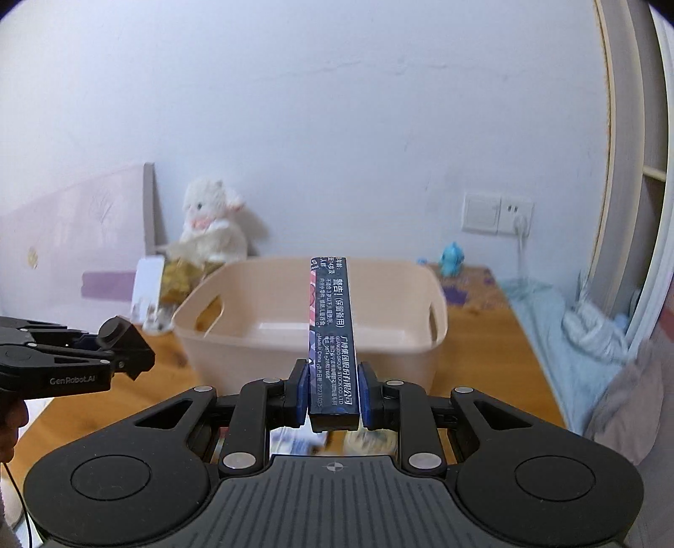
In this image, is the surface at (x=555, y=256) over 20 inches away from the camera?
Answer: Yes
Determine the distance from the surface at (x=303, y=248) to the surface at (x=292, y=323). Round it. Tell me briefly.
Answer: About 12 inches apart.
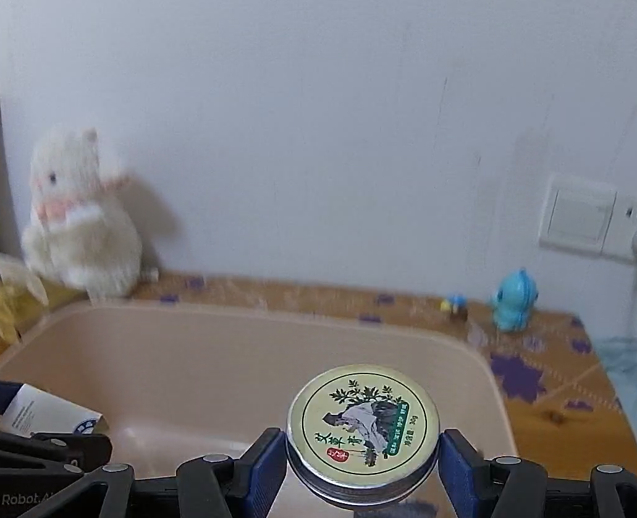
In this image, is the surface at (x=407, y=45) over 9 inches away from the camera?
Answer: Yes
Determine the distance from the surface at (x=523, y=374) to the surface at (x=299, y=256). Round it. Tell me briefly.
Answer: About 12 inches apart.
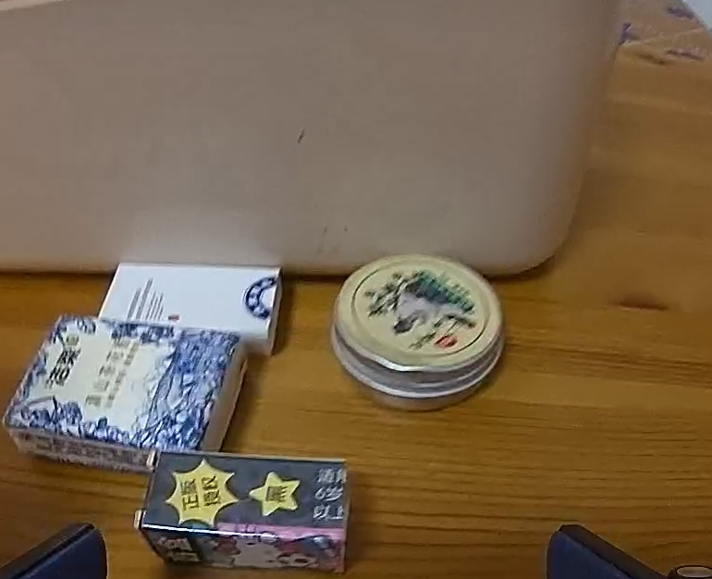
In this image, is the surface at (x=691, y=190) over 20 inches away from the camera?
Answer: No
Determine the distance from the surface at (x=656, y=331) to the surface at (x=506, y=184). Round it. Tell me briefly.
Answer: About 3 inches apart.
